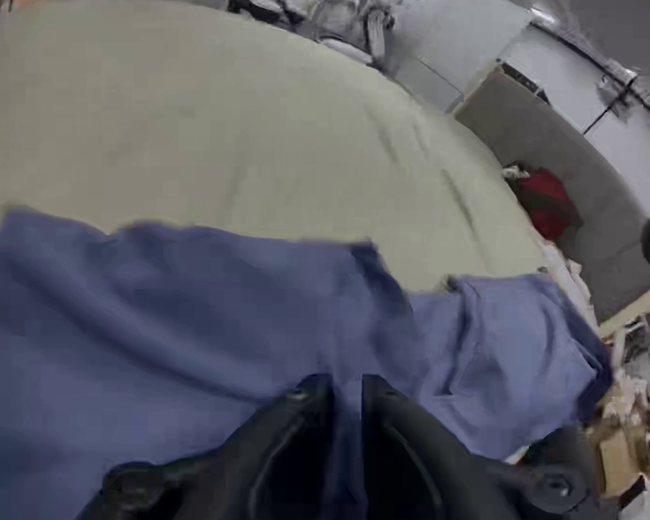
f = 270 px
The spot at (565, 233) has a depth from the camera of 663 millimetres.
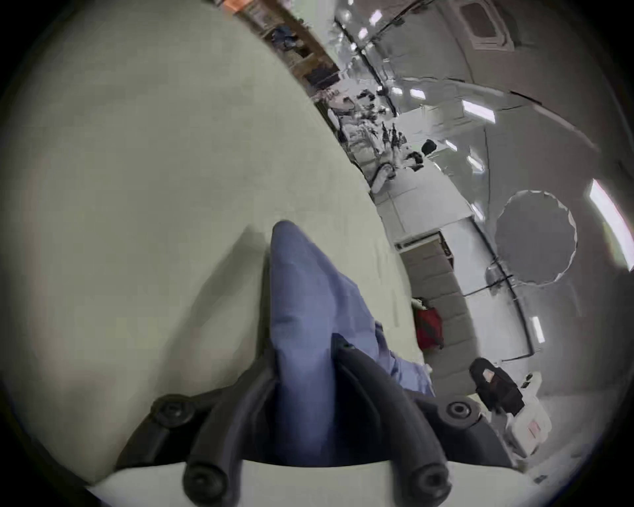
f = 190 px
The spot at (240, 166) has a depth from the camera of 170 millimetres.
